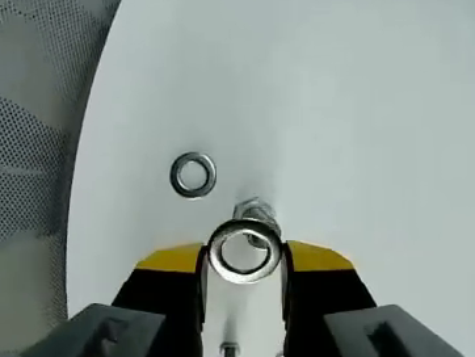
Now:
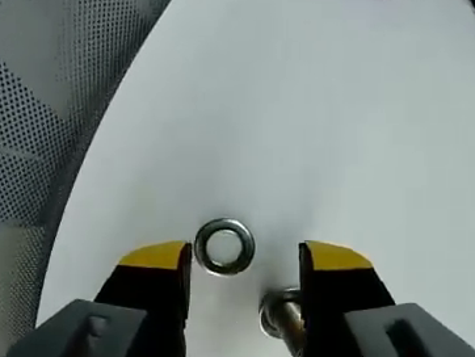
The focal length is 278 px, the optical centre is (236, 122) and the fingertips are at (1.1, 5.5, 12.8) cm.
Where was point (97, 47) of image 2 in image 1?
[70, 55]
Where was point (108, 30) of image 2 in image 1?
[75, 40]
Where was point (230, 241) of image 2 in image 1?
[197, 168]
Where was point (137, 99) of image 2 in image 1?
[108, 99]
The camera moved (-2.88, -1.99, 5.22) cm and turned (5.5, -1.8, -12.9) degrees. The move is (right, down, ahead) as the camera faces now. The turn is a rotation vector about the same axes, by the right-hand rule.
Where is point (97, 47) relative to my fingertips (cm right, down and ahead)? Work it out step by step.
Match in image 1: (70, 55)
Lens distortion: too large to triangulate
Depth ≈ 18.0 cm
Right of the camera ≈ -10.1 cm
Down from the camera ≈ -5.5 cm
From the fingertips = (right, down, depth) − fingertips = (-10.1, -5.5, 18.0) − (1.1, 5.5, 12.8) = (-11.2, -11.0, 5.2) cm
Is that point where the fingertips would close? no
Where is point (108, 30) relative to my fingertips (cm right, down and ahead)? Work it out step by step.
Match in image 1: (75, 40)
Lens distortion: too large to triangulate
Depth ≈ 18.4 cm
Right of the camera ≈ -9.6 cm
Down from the camera ≈ -6.9 cm
From the fingertips = (right, down, depth) − fingertips = (-9.6, -6.9, 18.4) − (1.1, 5.5, 12.8) = (-10.7, -12.4, 5.6) cm
Is that point where the fingertips would close? no
